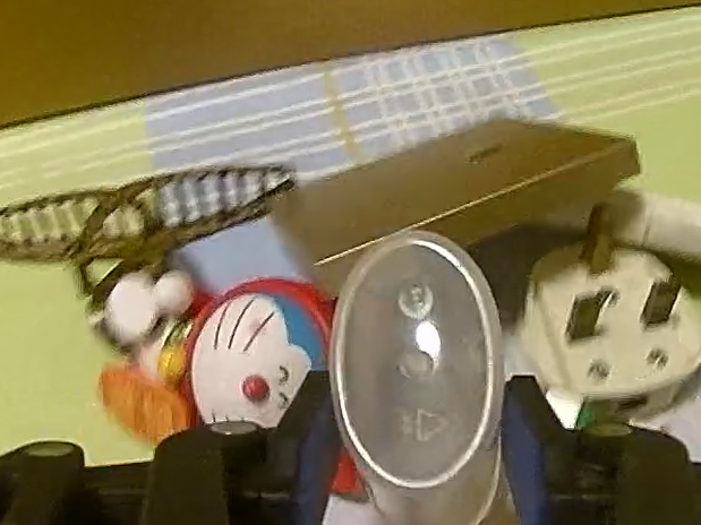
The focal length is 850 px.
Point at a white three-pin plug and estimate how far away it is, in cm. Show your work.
Position in the image: (613, 334)
Edge pixels: (537, 262), (672, 403)
Size in pixels = √((672 - 537)² + (403 - 262)²) = 195 px
Real size ≈ 5.4 cm
Depth = focal length · real size / size in pixels = 850 · 5.4 / 195 = 23.5 cm
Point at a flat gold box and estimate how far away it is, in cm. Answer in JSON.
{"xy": [471, 187], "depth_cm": 21.3}
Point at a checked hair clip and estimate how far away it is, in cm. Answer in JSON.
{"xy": [131, 215], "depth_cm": 25.7}
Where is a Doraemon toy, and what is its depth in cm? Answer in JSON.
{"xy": [256, 351], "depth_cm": 19.2}
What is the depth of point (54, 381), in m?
0.228
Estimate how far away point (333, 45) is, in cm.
31.5
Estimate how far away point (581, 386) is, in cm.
20.8
